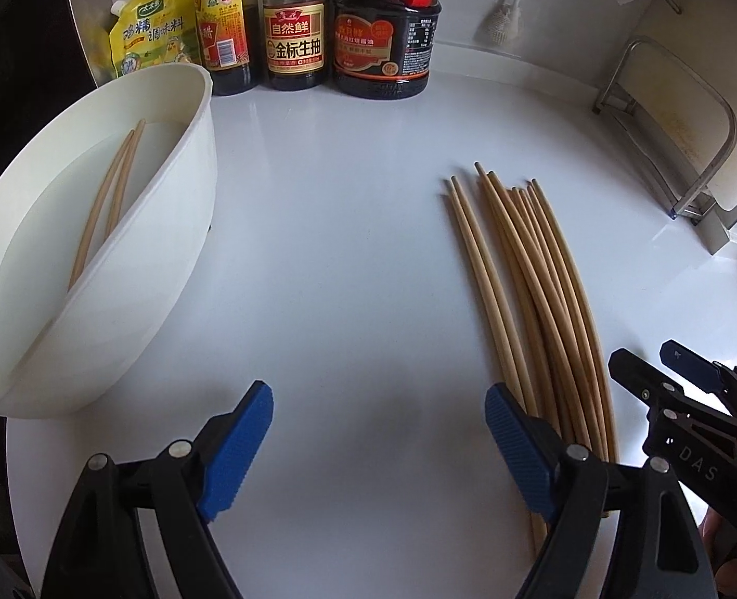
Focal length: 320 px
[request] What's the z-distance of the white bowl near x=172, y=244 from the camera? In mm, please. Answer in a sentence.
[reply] I'd say 128 mm.
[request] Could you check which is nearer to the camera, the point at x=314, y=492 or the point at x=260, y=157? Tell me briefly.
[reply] The point at x=314, y=492, it seems.
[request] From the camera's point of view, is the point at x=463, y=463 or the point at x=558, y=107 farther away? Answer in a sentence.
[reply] It would be the point at x=558, y=107.
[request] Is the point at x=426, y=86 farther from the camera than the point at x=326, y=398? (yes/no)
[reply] Yes.
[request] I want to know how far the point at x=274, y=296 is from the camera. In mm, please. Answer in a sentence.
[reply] Its depth is about 170 mm.
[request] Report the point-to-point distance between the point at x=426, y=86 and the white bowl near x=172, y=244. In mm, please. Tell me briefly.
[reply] ~309 mm
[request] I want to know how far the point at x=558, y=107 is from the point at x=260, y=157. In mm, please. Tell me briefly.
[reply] approx 379 mm
